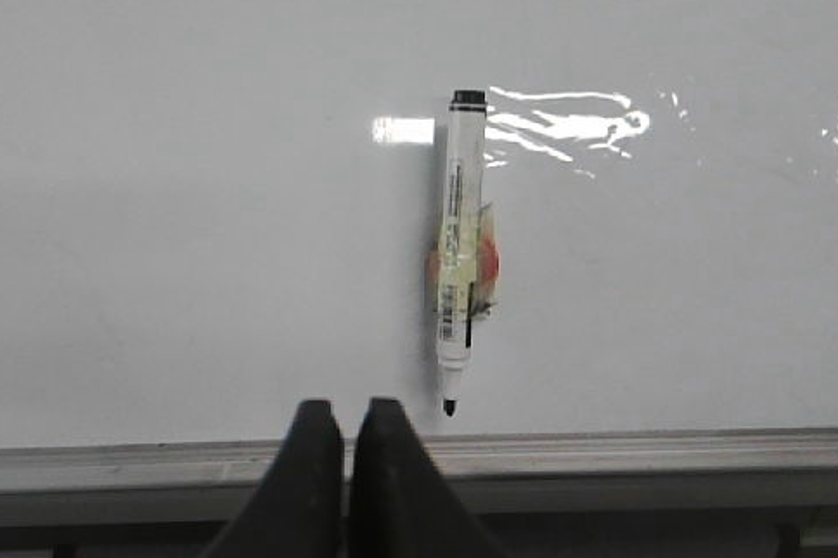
How much farther forward along the gripper's axis is the whiteboard at pixel (109, 132) than the fingertips, in mm?
About 256 mm.
lateral delta fingertips to the whiteboard at pixel (109, 132)
Measure in mm.
Close to 98 mm left.
